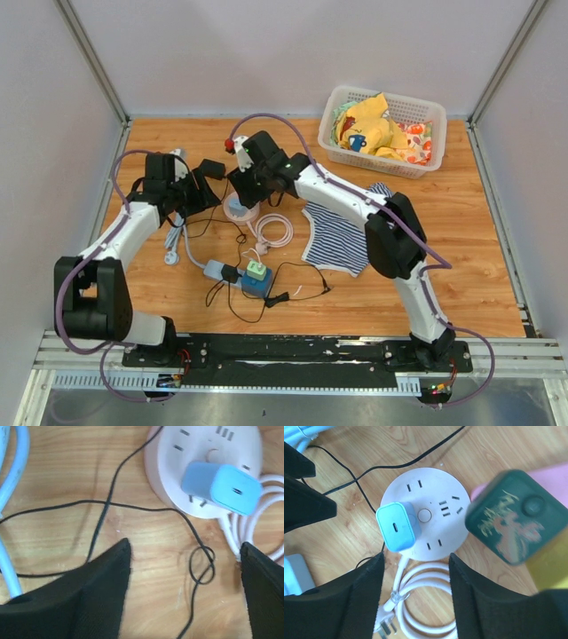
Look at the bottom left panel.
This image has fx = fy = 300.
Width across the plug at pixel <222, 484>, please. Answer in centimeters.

2.8 centimeters

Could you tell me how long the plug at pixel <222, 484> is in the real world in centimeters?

5.8 centimeters

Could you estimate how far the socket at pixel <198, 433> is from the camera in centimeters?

23.1 centimeters

